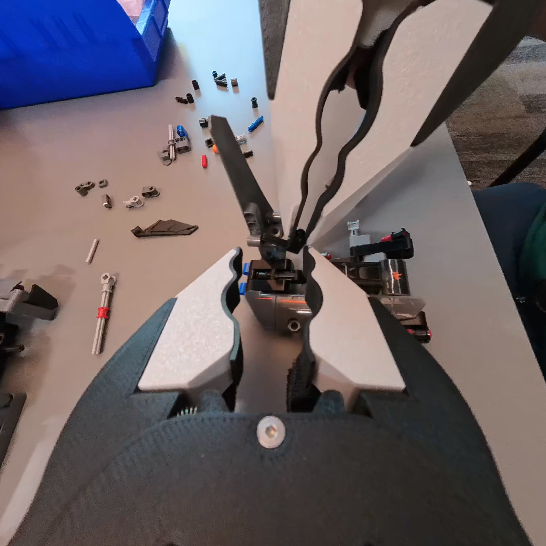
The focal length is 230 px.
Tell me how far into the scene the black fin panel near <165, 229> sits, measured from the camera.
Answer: The depth is 207 millimetres.
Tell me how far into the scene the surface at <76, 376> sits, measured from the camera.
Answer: The depth is 164 millimetres.
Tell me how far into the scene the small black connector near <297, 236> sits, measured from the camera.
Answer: The depth is 131 millimetres.
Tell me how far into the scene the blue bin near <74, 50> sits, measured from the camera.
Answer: The depth is 269 millimetres.
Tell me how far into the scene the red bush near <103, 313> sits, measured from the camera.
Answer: The depth is 176 millimetres.
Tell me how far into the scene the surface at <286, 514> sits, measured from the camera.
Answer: The depth is 39 millimetres.
